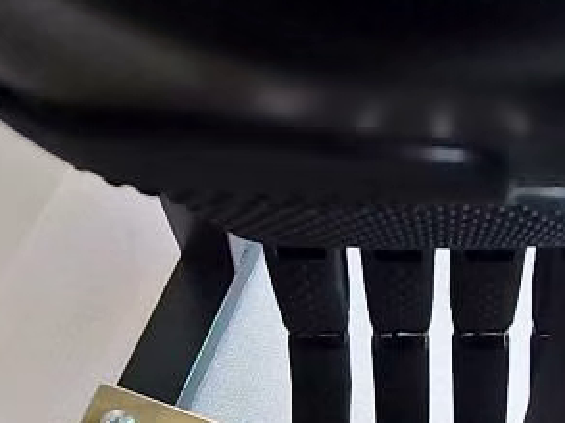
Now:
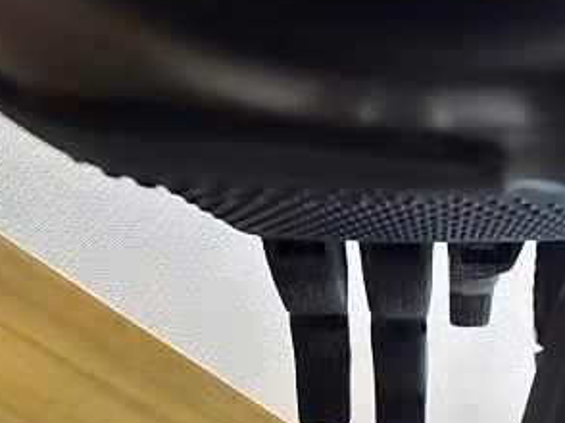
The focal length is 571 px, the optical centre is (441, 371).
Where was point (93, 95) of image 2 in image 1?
on the gripper
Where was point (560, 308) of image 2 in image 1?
on the gripper
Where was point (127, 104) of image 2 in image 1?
on the gripper
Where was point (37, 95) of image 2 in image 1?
on the gripper
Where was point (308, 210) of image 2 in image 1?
on the gripper
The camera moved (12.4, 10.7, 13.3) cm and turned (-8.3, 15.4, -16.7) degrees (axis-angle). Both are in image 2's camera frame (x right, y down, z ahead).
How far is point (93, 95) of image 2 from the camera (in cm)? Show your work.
In image 1: it moves with the camera, so can't triangulate
Depth ≈ 5.0 cm
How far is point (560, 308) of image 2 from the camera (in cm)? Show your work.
In image 1: it moves with the camera, so can't triangulate
Depth ≈ 5.7 cm
